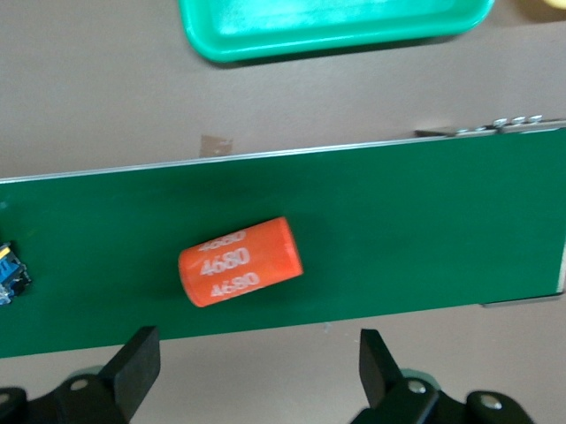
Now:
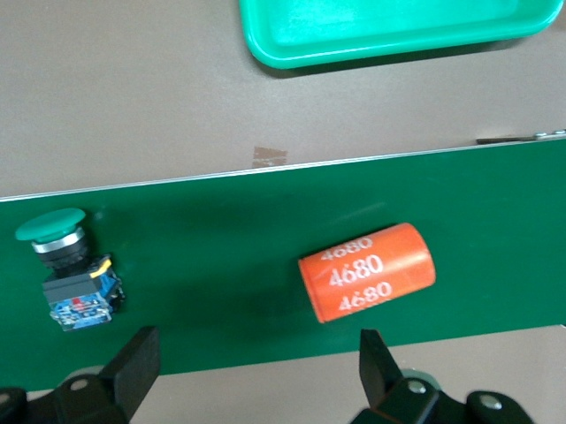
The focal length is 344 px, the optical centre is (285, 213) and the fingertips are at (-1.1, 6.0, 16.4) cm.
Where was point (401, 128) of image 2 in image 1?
[341, 119]
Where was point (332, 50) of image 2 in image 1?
[269, 44]
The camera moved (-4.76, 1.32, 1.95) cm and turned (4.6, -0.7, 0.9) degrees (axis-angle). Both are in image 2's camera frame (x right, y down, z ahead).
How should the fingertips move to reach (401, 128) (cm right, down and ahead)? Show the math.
Match in image 1: (341, 119)
Lens distortion: small
Without the rotation = (341, 119) rotated by (-4.6, 0.7, -0.9) degrees = (343, 147)
Disparity in x = 343 − 401 = -58 px
Pixels from centre = 343 − 285 = 58 px
Depth = (focal length × move right − pixels from centre × move ahead) / disparity = (344 × (-4.76) − 58 × 1.95) / (-58) = (-1637.44 − 113.1) / (-58) = -1750.54 / (-58) = 30.2 cm
Right of the camera = (x − centre x) × depth / focal length = (401 − 285) × 30.2 / 344 = 10.2 cm
Down from the camera = (y − centre y) × depth / focal length = (128 − 213) × 30.2 / 344 = -7.5 cm
Offset = (right, down, depth) − fingertips = (10.2, -7.5, 30.2) − (-1.1, 6.0, 16.4) = (11.3, -13.5, 13.8) cm
Between the fingers? no
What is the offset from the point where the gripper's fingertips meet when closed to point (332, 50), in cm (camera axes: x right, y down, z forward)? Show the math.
Match in image 1: (269, 44)
Lens distortion: small
Without the rotation = (269, 44) rotated by (-4.6, 0.7, -0.9) degrees = (271, 77)
Disparity in x = 271 − 332 = -61 px
Pixels from centre = 271 − 285 = -14 px
Depth = (focal length × move right − pixels from centre × move ahead) / disparity = (344 × (-4.76) − (-14) × 1.95) / (-61) = (-1637.44 − (-27.3)) / (-61) = -1610.14 / (-61) = 26.4 cm
Right of the camera = (x − centre x) × depth / focal length = (332 − 285) × 26.4 / 344 = 3.6 cm
Down from the camera = (y − centre y) × depth / focal length = (50 − 213) × 26.4 / 344 = -12.5 cm
Offset = (right, down, depth) − fingertips = (3.6, -12.5, 26.4) − (-1.1, 6.0, 16.4) = (4.7, -18.5, 10.0) cm
Between the fingers? no
